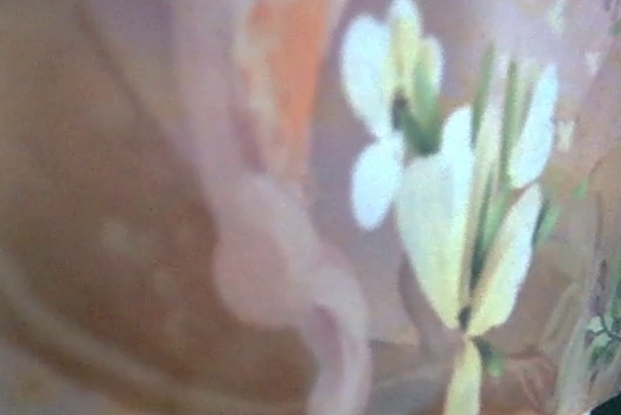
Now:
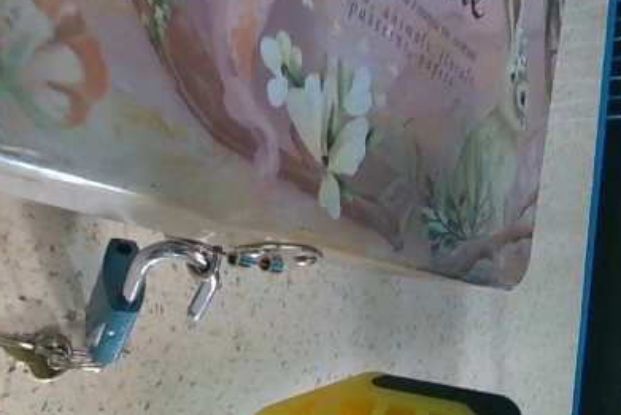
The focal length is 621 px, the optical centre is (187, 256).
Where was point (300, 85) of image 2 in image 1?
[432, 145]
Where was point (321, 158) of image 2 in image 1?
[457, 316]
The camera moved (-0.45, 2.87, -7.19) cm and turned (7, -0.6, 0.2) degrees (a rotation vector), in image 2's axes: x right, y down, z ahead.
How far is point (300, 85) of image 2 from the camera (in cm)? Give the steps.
In image 1: (432, 145)
Lens distortion: small
Without the rotation = (432, 145) rotated by (-7, 0.6, -0.2) degrees = (436, 221)
Parallax in x = 436 - 300 = 136 px
Pixels from centre = 436 - 187 = 249 px
Depth = (focal length * move right - pixels from centre * move ahead) / parallax = (621 * (-0.45) - 249 * (-7.19)) / 136 = (-279.45 - (-1790.31)) / 136 = 1510.86 / 136 = 11.1 cm
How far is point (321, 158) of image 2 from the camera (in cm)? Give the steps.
In image 1: (457, 316)
Lens distortion: small
Without the rotation = (457, 316) rotated by (-7, 0.6, -0.2) degrees = (471, 393)
Parallax in y = 393 - 158 = 235 px
Pixels from centre = 393 - 256 = 137 px
Depth = (focal length * move down - pixels from centre * move ahead) / parallax = (621 * 2.87 - 137 * (-7.19)) / 235 = (1782.27 - (-985.03)) / 235 = 2767.3 / 235 = 11.8 cm
